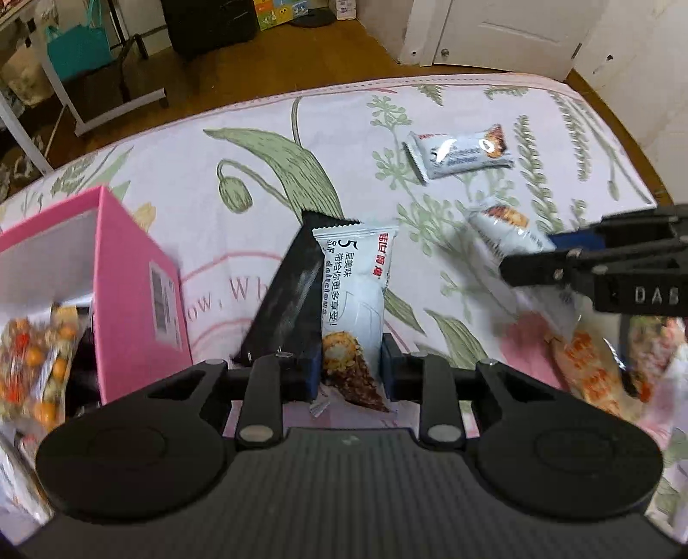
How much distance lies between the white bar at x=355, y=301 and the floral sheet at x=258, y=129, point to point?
approx 21.5 centimetres
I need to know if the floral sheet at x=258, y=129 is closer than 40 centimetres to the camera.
Yes.
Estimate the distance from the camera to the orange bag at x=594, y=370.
Somewhere near 16.9 centimetres.
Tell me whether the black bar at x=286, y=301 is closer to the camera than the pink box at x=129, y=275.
No.
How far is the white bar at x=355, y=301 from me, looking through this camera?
Estimated at 15.0 centimetres.
